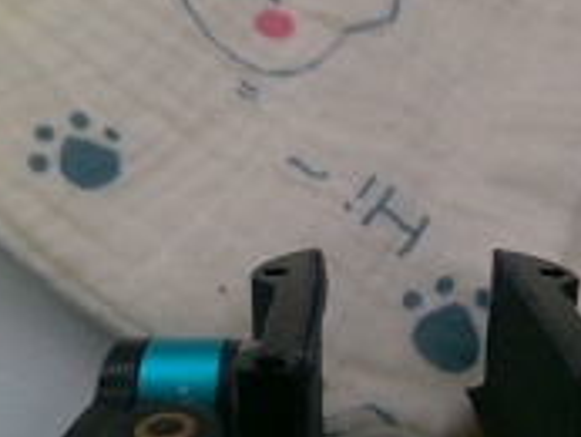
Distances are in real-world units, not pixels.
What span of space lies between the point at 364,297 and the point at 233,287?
19 millimetres

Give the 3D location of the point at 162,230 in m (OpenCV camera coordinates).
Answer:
(-0.019, 0.002, 0.110)

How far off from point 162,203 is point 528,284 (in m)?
0.06

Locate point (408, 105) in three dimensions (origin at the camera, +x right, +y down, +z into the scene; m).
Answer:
(0.023, -0.021, 0.141)

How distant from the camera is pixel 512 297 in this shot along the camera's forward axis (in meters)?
0.09

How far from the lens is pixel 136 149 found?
12.1cm

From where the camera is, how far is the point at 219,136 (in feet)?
0.42

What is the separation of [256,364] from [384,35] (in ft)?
0.33

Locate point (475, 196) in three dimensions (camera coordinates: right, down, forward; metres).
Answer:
(0.032, -0.004, 0.124)

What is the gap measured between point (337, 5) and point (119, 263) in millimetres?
85

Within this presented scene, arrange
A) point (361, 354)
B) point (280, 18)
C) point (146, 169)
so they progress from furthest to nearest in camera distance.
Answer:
1. point (280, 18)
2. point (146, 169)
3. point (361, 354)

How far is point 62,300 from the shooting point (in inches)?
4.16

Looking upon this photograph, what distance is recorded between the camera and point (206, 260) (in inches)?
4.21

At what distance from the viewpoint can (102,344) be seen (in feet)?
0.33

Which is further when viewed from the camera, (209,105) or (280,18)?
(280,18)

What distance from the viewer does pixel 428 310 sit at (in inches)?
4.11

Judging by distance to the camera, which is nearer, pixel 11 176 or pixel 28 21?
pixel 11 176

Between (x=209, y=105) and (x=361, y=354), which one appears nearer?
(x=361, y=354)

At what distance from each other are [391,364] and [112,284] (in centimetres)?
4.0

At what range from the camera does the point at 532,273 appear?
92 millimetres

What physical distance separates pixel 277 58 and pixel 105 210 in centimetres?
5.3

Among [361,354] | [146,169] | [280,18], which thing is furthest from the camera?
[280,18]

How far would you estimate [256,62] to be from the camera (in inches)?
5.66
